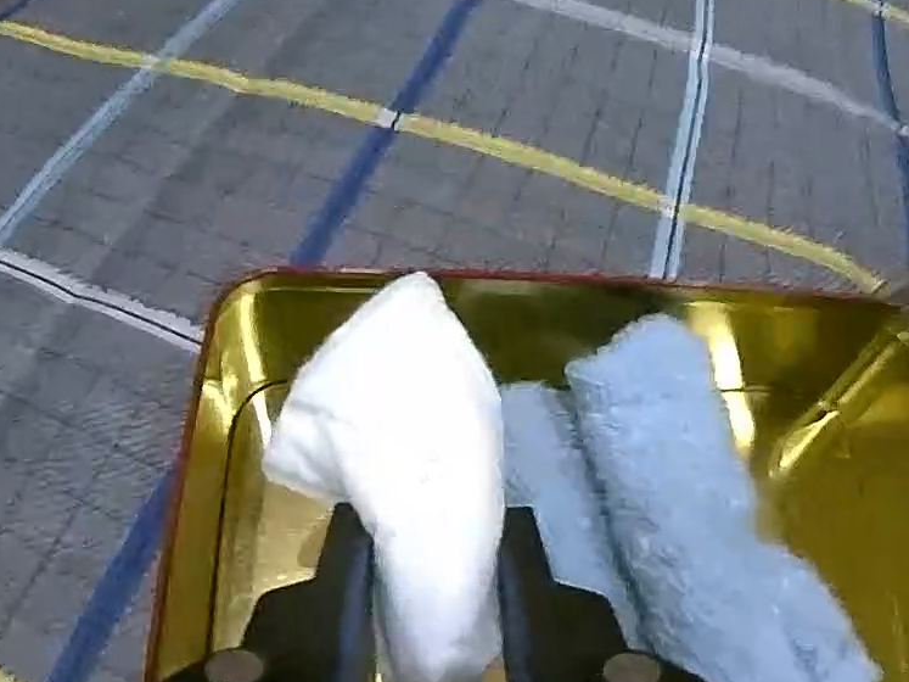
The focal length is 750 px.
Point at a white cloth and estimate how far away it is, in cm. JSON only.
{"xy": [392, 421], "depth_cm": 11.7}
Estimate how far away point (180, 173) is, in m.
0.242
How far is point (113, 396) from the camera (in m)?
0.191
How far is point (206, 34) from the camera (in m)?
0.289
